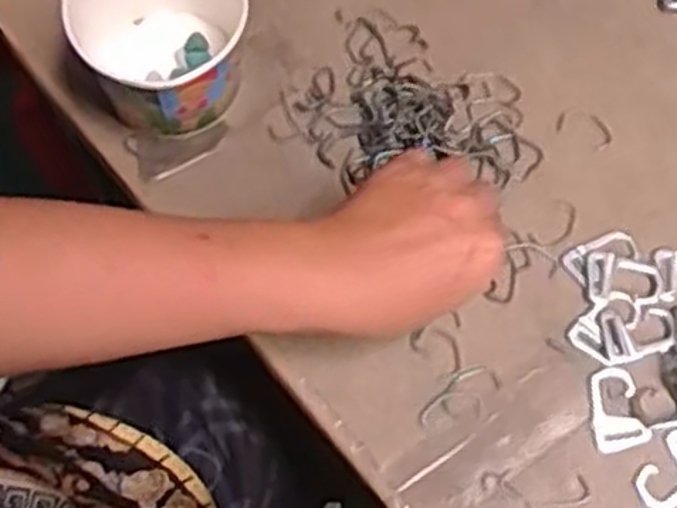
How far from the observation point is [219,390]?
2.059 ft

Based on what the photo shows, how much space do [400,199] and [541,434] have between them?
15.3 centimetres

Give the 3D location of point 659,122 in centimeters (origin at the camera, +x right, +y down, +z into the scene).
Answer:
(19.0, -7.8, 58.2)

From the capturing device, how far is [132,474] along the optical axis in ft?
1.854

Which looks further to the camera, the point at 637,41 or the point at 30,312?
the point at 637,41

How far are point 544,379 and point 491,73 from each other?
0.186 m

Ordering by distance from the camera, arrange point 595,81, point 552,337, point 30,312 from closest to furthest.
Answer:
1. point 30,312
2. point 552,337
3. point 595,81

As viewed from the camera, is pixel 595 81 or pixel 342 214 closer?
pixel 342 214

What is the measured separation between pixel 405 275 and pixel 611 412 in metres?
0.152

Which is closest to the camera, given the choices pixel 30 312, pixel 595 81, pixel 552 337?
pixel 30 312

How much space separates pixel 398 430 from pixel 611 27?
28.2cm

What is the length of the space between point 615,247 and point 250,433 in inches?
10.09

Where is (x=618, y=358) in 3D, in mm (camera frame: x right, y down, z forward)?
(151, 56, 528)

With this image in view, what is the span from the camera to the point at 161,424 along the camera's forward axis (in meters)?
0.601

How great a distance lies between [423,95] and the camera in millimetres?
576

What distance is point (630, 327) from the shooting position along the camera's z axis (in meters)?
0.534

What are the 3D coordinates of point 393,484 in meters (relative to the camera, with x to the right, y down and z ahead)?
(0.029, 0.119, 0.506)

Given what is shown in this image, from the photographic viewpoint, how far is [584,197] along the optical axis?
22.09 inches

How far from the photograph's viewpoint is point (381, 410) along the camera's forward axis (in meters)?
0.517

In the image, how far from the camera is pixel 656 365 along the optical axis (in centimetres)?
52.6

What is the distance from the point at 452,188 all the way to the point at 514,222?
0.100m

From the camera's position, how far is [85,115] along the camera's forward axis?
577mm
